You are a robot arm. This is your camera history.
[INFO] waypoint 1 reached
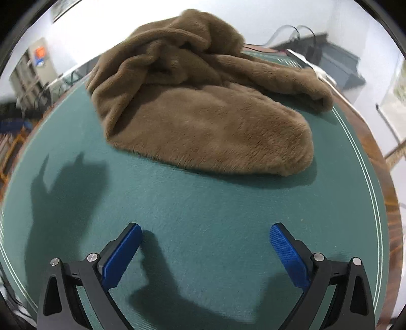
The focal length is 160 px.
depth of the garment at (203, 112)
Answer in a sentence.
Its depth is about 15.7 centimetres.
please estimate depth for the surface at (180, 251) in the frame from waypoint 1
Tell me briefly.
11.1 centimetres.
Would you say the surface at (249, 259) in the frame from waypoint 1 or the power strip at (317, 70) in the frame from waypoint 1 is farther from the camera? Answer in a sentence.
The more distant is the power strip at (317, 70) in the frame from waypoint 1.
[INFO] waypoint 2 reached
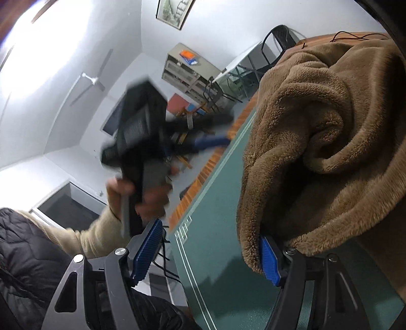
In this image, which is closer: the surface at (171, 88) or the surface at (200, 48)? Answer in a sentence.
The surface at (200, 48) sits closer.
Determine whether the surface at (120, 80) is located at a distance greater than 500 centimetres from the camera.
no
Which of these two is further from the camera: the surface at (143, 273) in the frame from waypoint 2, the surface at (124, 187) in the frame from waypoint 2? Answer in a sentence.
I think the surface at (124, 187) in the frame from waypoint 2.
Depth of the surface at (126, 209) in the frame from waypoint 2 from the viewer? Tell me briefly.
Around 15.9 centimetres.
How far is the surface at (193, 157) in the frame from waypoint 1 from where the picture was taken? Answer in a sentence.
It's roughly 13.7 centimetres from the lens.
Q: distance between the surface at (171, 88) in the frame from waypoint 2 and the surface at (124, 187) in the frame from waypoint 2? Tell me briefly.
Estimated: 460.5 centimetres.
